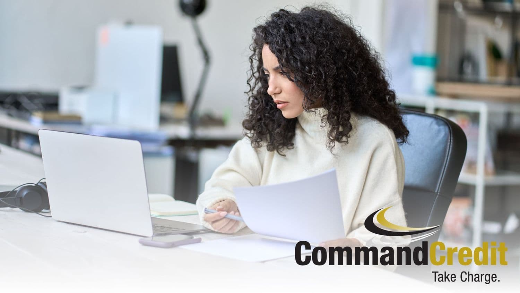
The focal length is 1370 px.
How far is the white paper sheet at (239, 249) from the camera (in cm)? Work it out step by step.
Edge pixels: (196, 243), (293, 255)
Physical span ≈ 20.0 cm
Apparent span = √((293 - 196)² + (255 - 243)²) = 98 px
Distance from the camera = focal length × physical span / apparent span = 1370 × 20.0 / 98 = 279.6 cm
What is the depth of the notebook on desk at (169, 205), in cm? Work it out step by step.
Edge pixels: (149, 205), (195, 205)
Physical span ≈ 10.8 cm
Apparent span = 195 - 149 = 46 px
Distance from the camera = focal length × physical span / apparent span = 1370 × 10.8 / 46 = 321.7 cm
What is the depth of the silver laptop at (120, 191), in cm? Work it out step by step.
Edge pixels: (50, 211), (208, 230)
Physical span ≈ 33.0 cm
Apparent span = √((208 - 50)² + (230 - 211)²) = 159 px
Distance from the camera = focal length × physical span / apparent span = 1370 × 33.0 / 159 = 284.3 cm
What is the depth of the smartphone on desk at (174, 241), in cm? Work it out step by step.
Edge pixels: (141, 244), (200, 238)
Physical span ≈ 12.2 cm
Apparent span = √((200 - 141)² + (244 - 238)²) = 59 px
Distance from the camera = focal length × physical span / apparent span = 1370 × 12.2 / 59 = 283.3 cm
